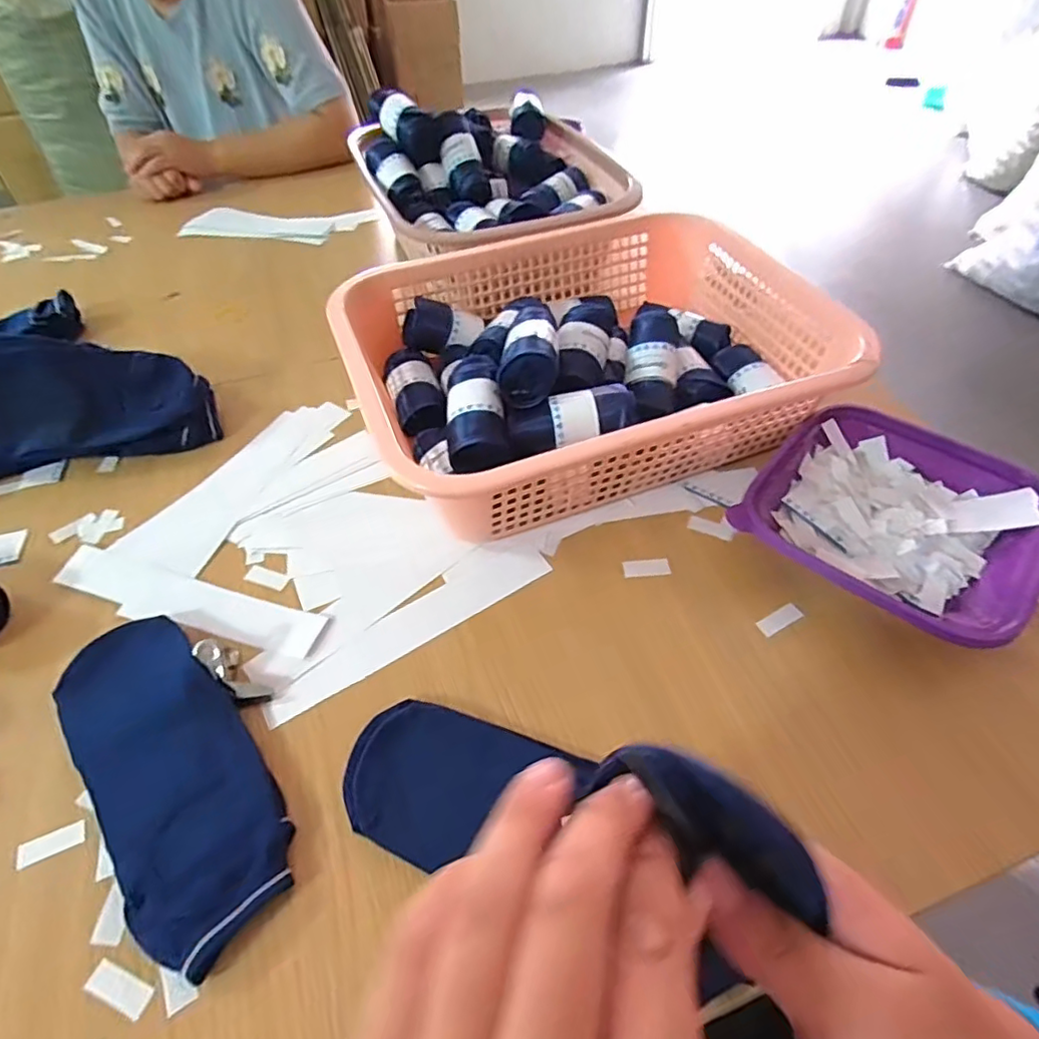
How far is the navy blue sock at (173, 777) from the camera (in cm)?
35.8
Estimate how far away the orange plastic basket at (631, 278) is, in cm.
53.2
